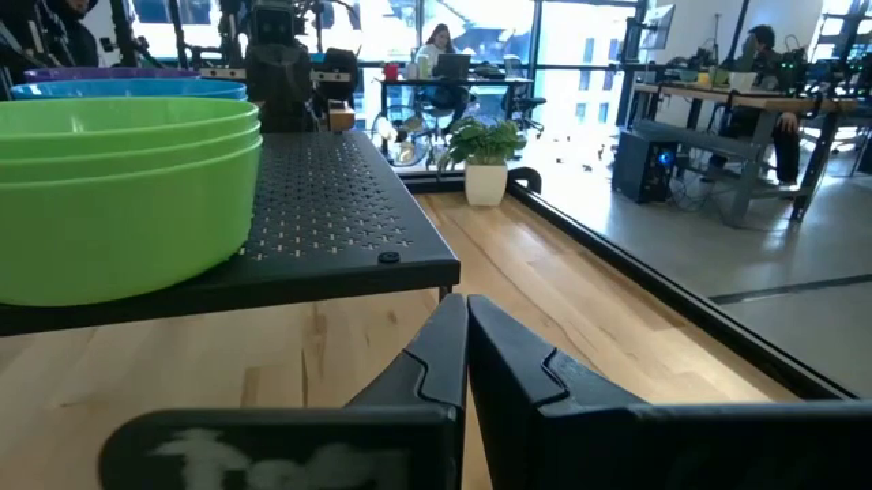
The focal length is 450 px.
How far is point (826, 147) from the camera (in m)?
3.001
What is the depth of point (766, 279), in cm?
234.9
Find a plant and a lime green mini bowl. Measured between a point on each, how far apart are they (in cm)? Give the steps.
Plant: pixel (485, 142), depth ≈ 66.8 cm
Lime green mini bowl: pixel (116, 236), depth ≈ 13.5 cm
Difference in the image plane ≈ 22.9 cm
Depth difference = 66.8 - 13.5 = 53.3 cm
Distance = √(difference in the image plane² + depth difference²) = √(22.9² + 53.3²) = 58.0 cm
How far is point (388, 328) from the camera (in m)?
0.403
